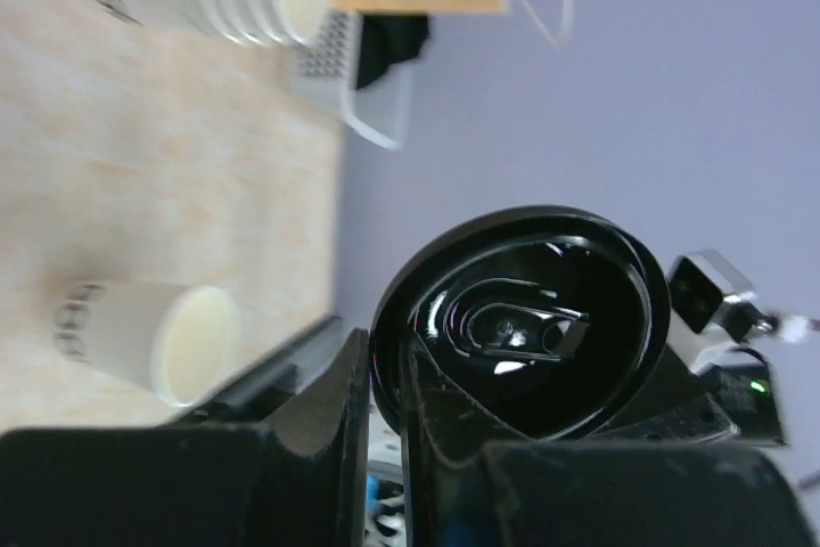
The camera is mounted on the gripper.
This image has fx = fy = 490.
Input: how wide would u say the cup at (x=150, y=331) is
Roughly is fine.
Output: 7 centimeters
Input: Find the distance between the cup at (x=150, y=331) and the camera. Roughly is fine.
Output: 32 centimeters
